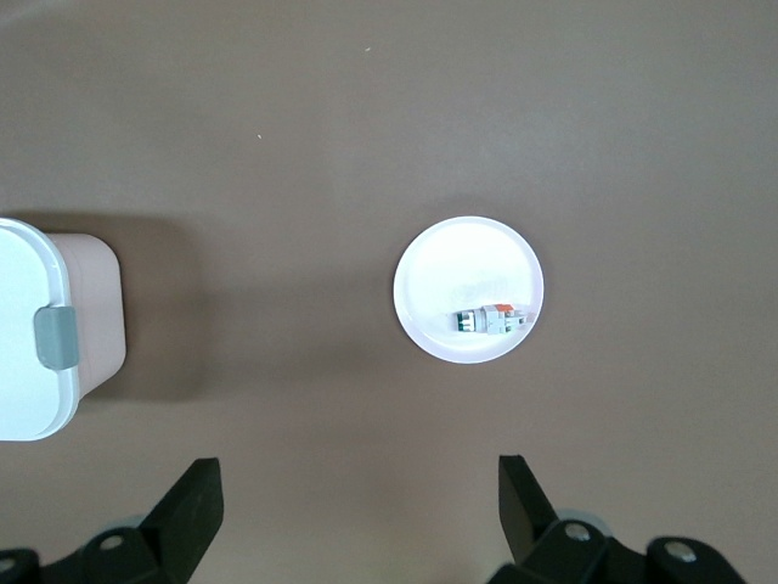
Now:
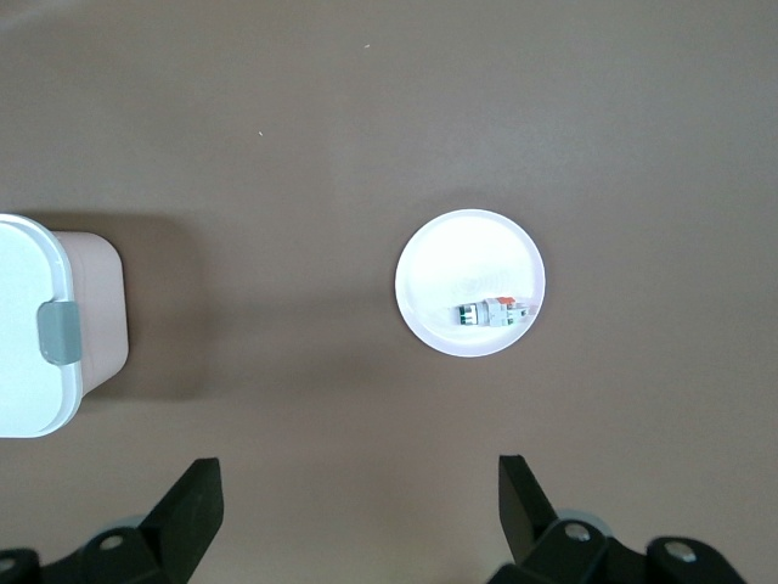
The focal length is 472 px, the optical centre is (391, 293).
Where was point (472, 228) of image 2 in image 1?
[471, 234]
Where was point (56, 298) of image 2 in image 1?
[53, 303]
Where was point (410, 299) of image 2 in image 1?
[408, 306]
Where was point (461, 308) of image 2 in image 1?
[459, 315]
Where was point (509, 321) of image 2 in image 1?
[507, 329]
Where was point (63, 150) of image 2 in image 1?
[60, 150]
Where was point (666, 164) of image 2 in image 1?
[668, 173]
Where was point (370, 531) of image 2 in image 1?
[365, 532]
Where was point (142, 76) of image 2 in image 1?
[140, 76]
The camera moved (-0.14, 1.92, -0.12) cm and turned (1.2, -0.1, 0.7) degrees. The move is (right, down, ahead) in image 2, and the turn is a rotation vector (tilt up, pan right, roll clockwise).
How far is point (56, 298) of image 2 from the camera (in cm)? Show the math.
Same point in image 1: (53, 303)
Lens distortion: small
Corrected for the turn = (53, 303) rotated by (-1.2, 0.1, -0.7) degrees = (54, 317)
Shift in y = 317 − 298 = 19 px
Pixels from centre = 317 − 293 = 24 px
Depth = (focal length × move down − pixels from centre × move ahead) ÷ shift = (472 × 1.92 − 24 × (-0.12)) ÷ 19 = (906.24 − (-2.88)) ÷ 19 = 909.12 ÷ 19 = 47.8 cm
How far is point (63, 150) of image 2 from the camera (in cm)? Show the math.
Same point in image 1: (60, 150)
Lens distortion: small
Corrected for the turn = (60, 150) rotated by (-1.2, 0.1, -0.7) degrees = (62, 165)
Shift in y = 165 − 150 = 15 px
Pixels from centre = 165 − 293 = -128 px
Depth = (focal length × move down − pixels from centre × move ahead) ÷ shift = (472 × 1.92 − (-128) × (-0.12)) ÷ 15 = (906.24 − 15.36) ÷ 15 = 890.88 ÷ 15 = 59.4 cm
